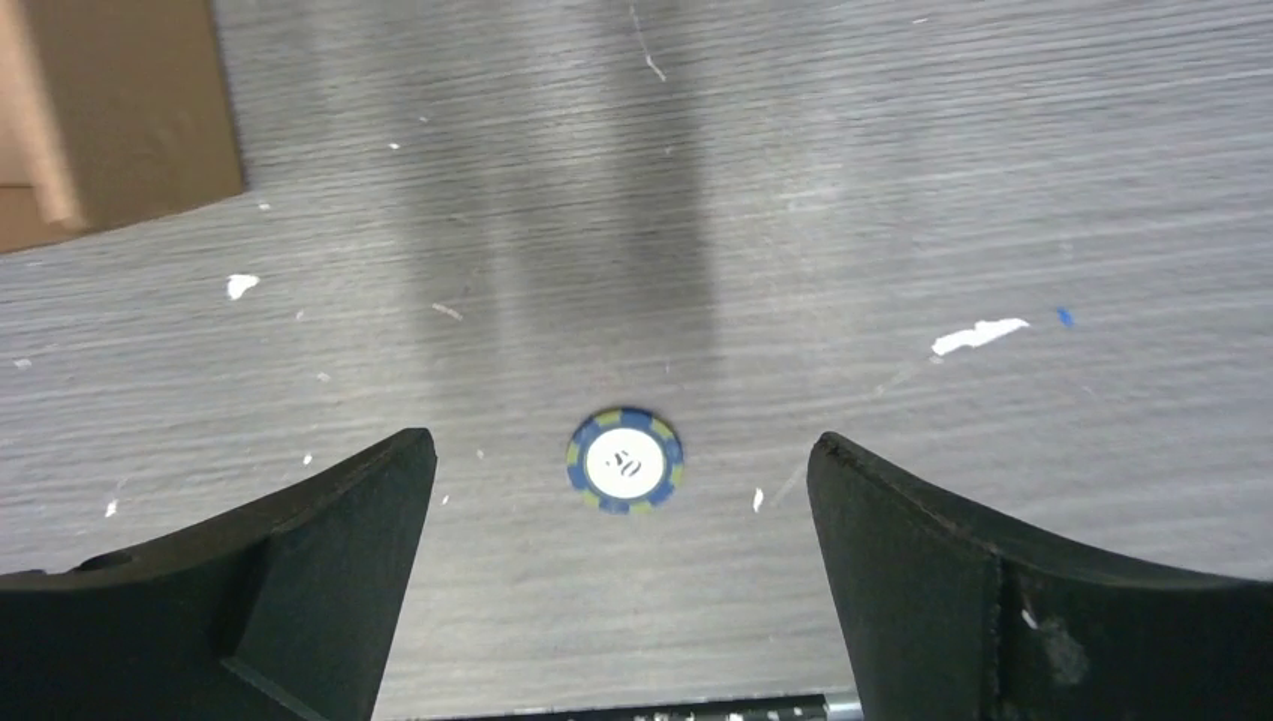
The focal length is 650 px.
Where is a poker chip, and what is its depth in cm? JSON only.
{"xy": [625, 458], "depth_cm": 22.3}
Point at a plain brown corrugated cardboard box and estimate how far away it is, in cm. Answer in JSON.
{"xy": [117, 126], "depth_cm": 14.4}
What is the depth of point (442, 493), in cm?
23.1
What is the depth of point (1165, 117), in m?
0.182
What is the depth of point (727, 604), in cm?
24.9
